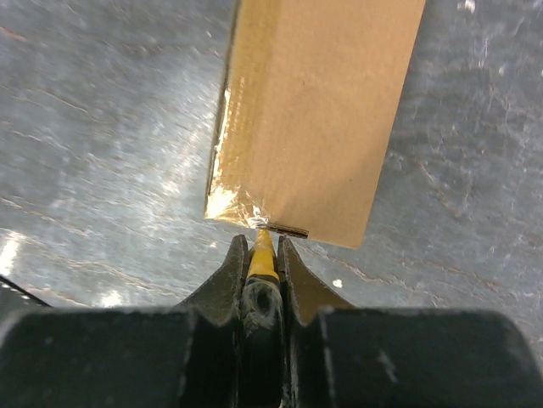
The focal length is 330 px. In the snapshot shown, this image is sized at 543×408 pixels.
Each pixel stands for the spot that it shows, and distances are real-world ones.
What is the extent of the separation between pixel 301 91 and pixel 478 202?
0.483 ft

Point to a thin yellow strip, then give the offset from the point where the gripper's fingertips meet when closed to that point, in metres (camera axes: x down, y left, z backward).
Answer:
[262,257], offset (0.000, 0.000, 0.035)

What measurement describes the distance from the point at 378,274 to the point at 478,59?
158 mm

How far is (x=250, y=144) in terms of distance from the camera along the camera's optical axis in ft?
0.63

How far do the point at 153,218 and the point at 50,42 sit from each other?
14.3 cm

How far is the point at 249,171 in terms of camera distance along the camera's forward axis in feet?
0.64

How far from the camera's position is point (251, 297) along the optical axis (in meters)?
0.09

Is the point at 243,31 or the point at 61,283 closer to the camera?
the point at 243,31

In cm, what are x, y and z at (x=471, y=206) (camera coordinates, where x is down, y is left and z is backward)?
(0.1, -14.1, -23.0)

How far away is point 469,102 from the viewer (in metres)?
0.22

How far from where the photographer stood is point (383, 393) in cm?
2.9

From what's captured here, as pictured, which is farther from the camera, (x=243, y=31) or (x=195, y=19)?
(x=195, y=19)

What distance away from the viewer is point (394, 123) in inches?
8.79

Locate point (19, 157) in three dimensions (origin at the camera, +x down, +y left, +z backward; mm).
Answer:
(-36, 193, -253)

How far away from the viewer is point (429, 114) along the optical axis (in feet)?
0.72

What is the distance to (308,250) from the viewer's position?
24.7 centimetres

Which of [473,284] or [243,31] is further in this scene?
[473,284]
